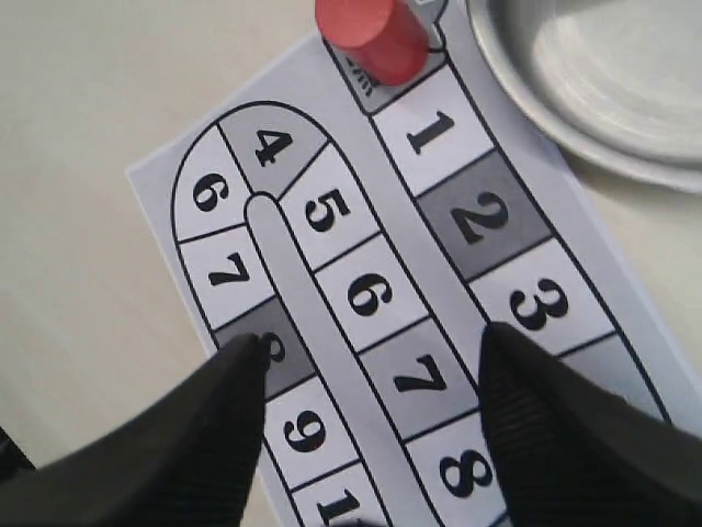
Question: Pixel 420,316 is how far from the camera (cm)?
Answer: Approximately 25.7 cm.

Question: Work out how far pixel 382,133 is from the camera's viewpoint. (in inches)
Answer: 10.5 in.

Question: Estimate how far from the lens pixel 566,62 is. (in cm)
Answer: Estimated at 23.3 cm.

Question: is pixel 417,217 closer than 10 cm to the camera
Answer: No.

